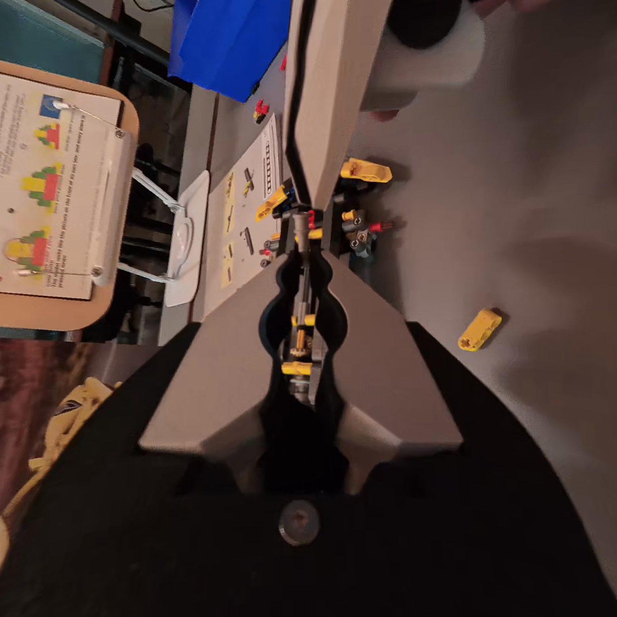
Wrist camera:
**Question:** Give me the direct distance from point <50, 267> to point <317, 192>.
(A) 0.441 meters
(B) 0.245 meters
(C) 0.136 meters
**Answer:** A

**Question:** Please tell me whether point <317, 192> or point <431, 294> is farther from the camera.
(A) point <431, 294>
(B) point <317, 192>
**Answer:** A

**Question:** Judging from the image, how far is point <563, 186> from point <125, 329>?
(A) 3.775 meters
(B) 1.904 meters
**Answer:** A

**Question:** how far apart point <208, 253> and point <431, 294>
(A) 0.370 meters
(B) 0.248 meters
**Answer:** A

